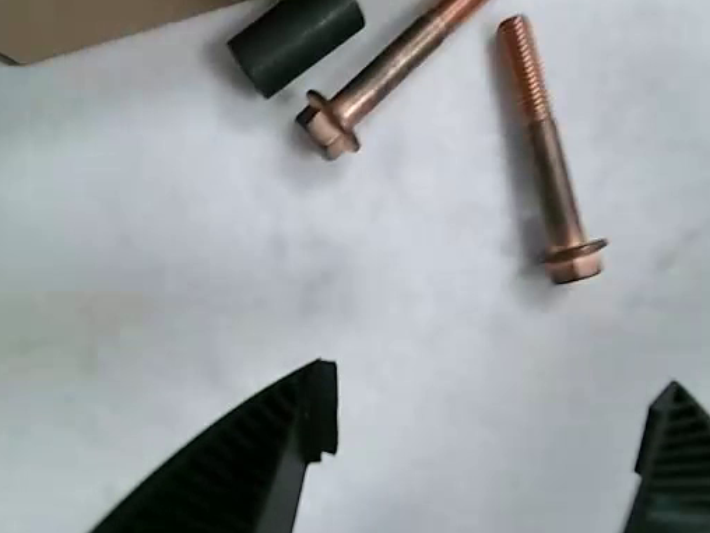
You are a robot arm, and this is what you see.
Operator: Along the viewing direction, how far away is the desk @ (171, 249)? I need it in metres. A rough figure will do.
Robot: About 0.19 m.
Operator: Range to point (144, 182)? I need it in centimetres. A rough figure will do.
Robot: The depth is 19 cm.
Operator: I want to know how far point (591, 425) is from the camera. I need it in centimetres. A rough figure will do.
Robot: 20 cm.
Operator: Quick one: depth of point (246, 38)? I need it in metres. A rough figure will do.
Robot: 0.17 m, roughly.
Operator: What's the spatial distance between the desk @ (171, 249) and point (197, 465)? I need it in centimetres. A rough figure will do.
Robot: ~10 cm
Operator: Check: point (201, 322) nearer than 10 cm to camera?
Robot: No.
